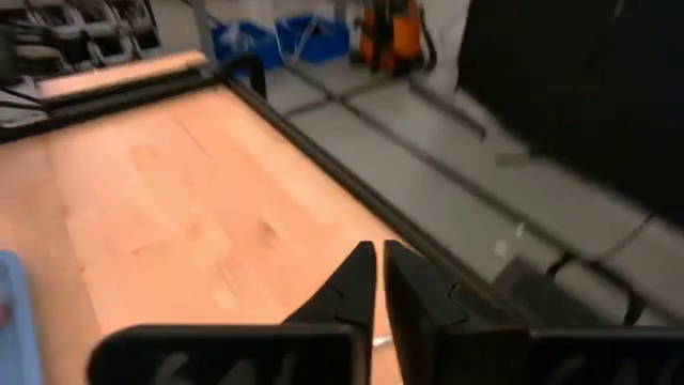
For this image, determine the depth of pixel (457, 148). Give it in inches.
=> 73.8 inches
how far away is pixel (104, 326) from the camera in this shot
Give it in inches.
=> 12.5 inches
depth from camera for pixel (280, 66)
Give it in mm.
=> 2539 millimeters
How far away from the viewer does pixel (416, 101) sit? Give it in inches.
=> 87.6 inches
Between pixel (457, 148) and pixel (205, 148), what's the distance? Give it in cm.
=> 159.6 centimeters
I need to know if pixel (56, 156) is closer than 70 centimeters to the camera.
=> yes
